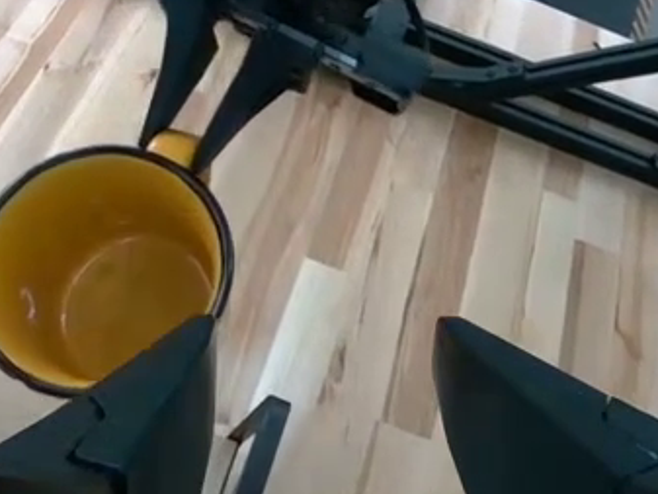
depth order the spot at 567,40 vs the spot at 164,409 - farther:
spot at 567,40
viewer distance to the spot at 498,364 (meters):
0.087
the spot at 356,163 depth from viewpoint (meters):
0.548
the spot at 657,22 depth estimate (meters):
2.188
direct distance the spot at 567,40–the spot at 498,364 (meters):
0.668
